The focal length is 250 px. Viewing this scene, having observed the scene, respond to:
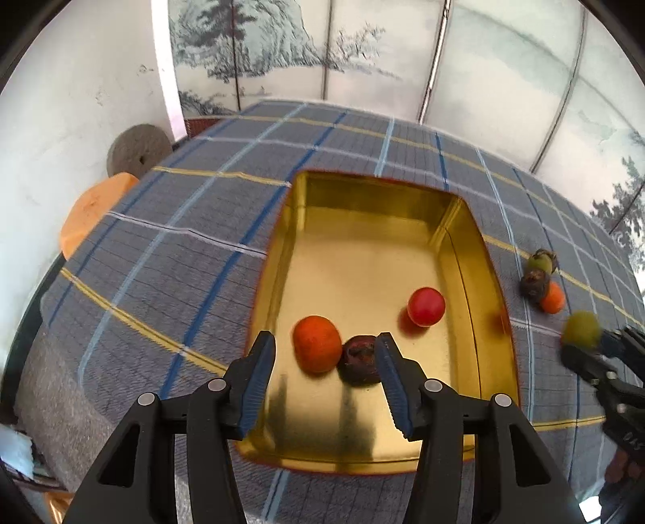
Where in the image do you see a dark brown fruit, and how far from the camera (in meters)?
(359, 361), 0.151 meters

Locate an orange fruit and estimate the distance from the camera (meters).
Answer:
(317, 344), 0.143 meters

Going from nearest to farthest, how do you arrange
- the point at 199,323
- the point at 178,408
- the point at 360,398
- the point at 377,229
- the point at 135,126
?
1. the point at 178,408
2. the point at 360,398
3. the point at 199,323
4. the point at 377,229
5. the point at 135,126

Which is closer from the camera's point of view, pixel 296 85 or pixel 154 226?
pixel 154 226

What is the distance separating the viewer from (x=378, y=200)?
0.245 meters

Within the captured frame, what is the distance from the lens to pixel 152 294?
0.626ft

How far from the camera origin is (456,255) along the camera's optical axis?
0.229m

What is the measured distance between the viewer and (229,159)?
322mm

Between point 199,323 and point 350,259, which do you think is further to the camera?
point 350,259

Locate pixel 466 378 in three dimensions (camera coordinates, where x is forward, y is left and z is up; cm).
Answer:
(16.5, -11.7, -8.6)

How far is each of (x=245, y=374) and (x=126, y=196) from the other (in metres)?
0.364

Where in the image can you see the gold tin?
(278, 258)

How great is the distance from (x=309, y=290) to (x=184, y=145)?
377 mm

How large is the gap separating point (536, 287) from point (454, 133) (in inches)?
30.62

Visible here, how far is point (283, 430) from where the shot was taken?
0.141 metres

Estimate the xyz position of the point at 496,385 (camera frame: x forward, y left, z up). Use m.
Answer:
(0.137, -0.129, -0.084)

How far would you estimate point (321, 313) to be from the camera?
194mm

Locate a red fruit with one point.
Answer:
(426, 306)

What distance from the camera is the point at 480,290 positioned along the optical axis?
7.20 inches

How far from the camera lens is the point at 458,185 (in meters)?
0.324

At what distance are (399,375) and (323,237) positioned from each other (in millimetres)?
172
